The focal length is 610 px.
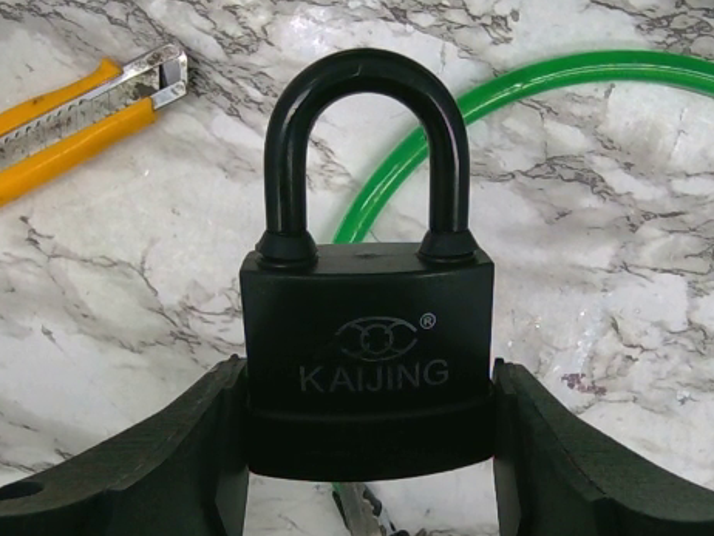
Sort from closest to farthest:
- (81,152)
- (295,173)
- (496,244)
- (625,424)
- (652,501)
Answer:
(652,501) < (295,173) < (81,152) < (496,244) < (625,424)

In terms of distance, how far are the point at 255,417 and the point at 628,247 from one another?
21.7 centimetres

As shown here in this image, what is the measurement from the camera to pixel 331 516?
323mm

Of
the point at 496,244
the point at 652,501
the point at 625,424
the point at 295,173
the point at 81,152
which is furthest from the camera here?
the point at 625,424

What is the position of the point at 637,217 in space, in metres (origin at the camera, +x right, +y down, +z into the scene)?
(0.131, -0.024, 0.274)

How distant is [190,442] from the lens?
96mm

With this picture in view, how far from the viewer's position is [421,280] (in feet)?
0.398

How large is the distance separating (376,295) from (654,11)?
210 mm

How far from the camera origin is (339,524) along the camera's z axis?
12.78 inches

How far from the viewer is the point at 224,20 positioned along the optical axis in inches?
10.01

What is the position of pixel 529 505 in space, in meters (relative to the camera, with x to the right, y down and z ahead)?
(0.028, 0.039, 0.095)

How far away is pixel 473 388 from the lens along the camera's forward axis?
12.9 cm

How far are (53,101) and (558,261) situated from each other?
22.6 centimetres

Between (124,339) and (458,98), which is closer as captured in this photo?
(458,98)

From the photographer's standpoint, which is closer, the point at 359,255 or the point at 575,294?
the point at 359,255

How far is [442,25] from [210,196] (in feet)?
0.404

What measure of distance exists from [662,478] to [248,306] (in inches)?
3.20

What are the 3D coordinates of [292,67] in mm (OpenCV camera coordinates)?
(-26, -83, 259)

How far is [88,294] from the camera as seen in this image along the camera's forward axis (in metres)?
0.289

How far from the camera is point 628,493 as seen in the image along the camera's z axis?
0.067 meters

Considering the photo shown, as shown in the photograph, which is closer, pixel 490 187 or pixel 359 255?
pixel 359 255

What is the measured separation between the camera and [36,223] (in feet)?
0.916

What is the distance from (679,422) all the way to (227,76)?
0.919 ft
